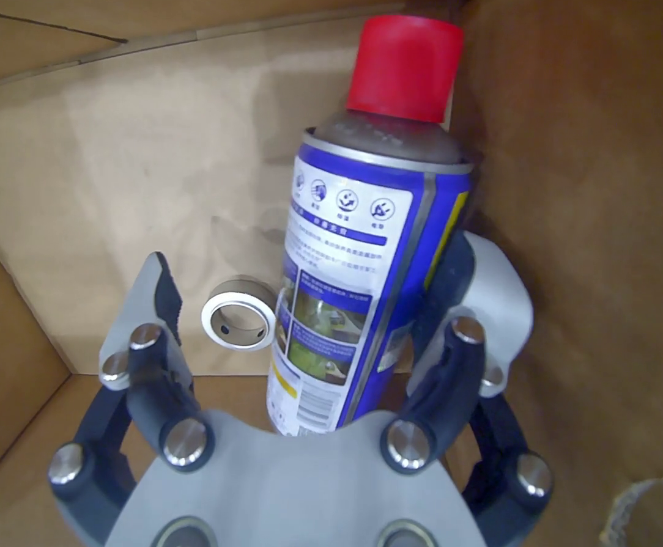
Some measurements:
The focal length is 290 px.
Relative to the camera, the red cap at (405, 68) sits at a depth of 8.4 centimetres.
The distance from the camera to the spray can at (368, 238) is 9.0 centimetres.
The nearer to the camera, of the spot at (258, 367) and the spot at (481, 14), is the spot at (481, 14).
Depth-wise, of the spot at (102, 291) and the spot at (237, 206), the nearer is the spot at (237, 206).
